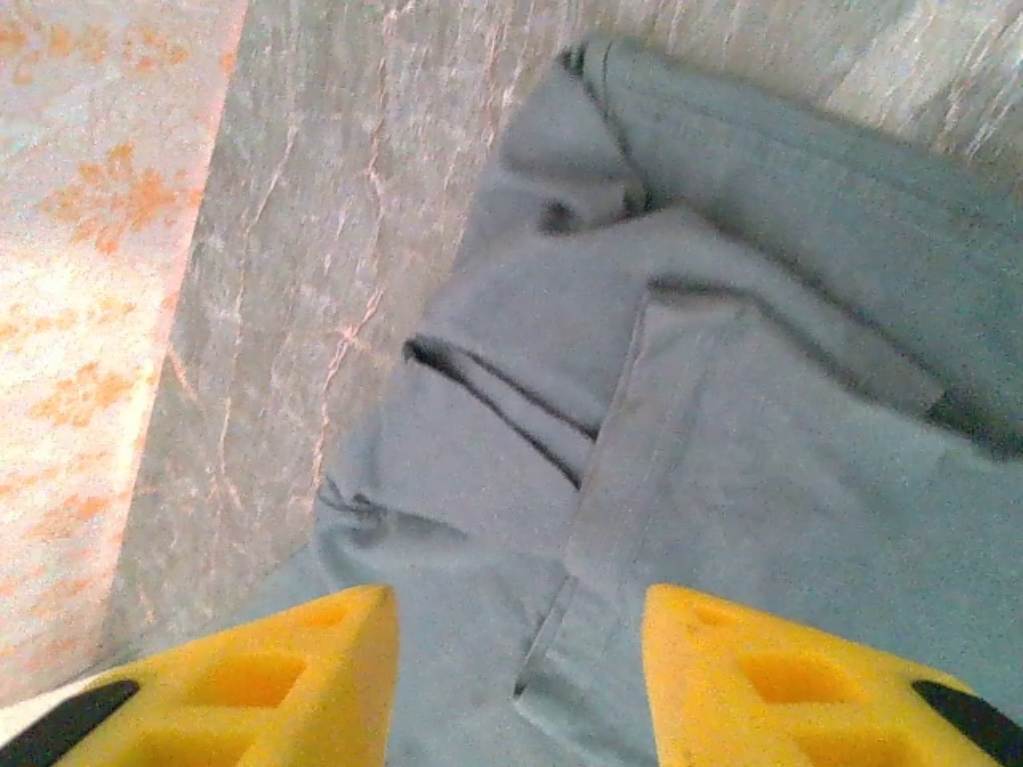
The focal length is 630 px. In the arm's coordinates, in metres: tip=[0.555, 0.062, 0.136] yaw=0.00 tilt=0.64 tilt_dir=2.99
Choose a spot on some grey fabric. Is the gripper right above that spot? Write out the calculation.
Grey fabric: at (715, 358)
Spot straight below the gripper: (749, 390)
Error right in the image ≈ -0.010 m
Error up in the image ≈ 0.008 m
Image right, in the arm's axes = (cos(yaw), sin(yaw)) = (cos(0.00), sin(0.00)) = (1.000, 0.000)
Image up, in the arm's axes = (-sin(yaw), cos(yaw)) = (0.000, 1.000)
Move = error right × image right + error up × image up = -0.010 × (1.000, 0.000) + 0.008 × (0.000, 1.000) = (-0.010, 0.008) m
Goal = tip + move = (0.555, 0.062) + (-0.010, 0.008) = (0.545, 0.070) m
Distance to move = √((-0.010)² + 0.008²) = 0.013 m
Lined up (within 0.02 m)? 0.013 < 0.02, so yes
